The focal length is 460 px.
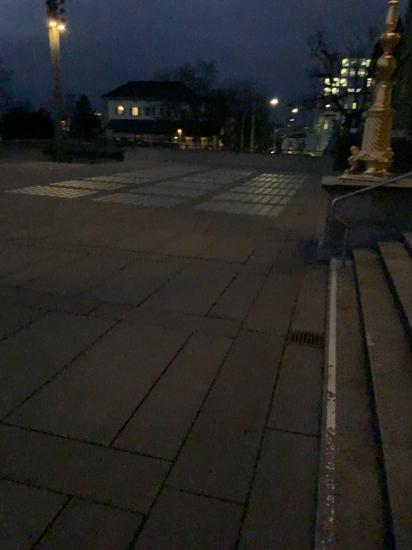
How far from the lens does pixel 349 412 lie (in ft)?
9.12

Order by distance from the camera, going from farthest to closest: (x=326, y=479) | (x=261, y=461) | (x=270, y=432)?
1. (x=270, y=432)
2. (x=261, y=461)
3. (x=326, y=479)

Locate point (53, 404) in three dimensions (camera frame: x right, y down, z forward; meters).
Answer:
(-1.00, 0.89, 3.01)

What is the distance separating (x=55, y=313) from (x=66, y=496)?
7.92 ft

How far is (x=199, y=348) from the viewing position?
390 centimetres

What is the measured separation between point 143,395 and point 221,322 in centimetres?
145

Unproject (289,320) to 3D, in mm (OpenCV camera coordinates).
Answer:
(845, 511, 4570)

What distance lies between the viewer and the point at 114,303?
4773 mm

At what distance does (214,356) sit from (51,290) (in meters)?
2.18

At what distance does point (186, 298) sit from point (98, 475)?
8.87ft

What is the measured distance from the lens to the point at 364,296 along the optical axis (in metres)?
4.55

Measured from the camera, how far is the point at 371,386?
300 centimetres

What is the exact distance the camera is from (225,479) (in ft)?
7.93

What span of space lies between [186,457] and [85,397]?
900mm

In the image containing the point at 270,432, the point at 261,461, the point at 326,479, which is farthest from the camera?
the point at 270,432

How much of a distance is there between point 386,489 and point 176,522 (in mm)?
996

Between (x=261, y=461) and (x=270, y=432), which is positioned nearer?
(x=261, y=461)

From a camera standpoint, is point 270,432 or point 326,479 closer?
point 326,479

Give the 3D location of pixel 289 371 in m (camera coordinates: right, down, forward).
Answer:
(0.66, 0.80, 3.58)

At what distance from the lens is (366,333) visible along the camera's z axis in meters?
3.79

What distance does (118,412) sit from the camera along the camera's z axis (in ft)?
9.68

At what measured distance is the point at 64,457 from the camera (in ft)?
8.27
